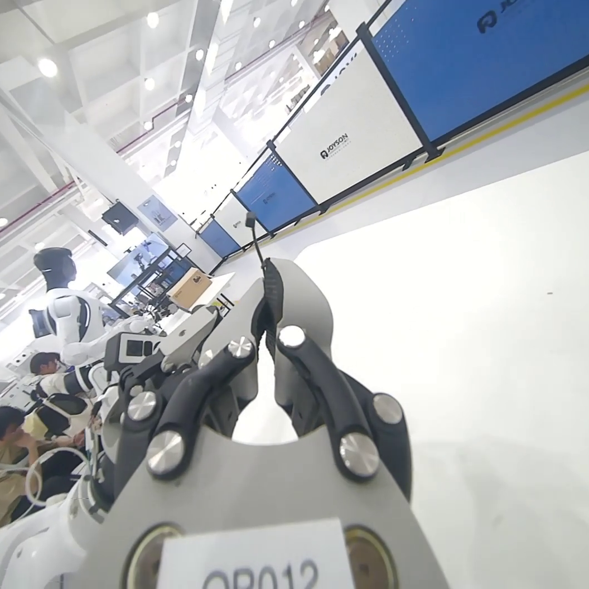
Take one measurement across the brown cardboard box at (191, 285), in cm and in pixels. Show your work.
Actual size ≈ 27.3 cm
Endpoints: (175, 303), (203, 273)
Apparent size = √((203 − 175)² + (303 − 273)²) = 41 px
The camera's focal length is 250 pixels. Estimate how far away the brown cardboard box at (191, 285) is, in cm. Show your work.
Depth = focal length × actual size ÷ apparent size = 250 × 27.3 ÷ 41 = 166.5 cm
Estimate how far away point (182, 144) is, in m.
6.474
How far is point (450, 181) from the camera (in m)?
1.571
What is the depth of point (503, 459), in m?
0.163
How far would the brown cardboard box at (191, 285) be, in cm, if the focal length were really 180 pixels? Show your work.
Depth = focal length × actual size ÷ apparent size = 180 × 27.3 ÷ 41 = 119.9 cm
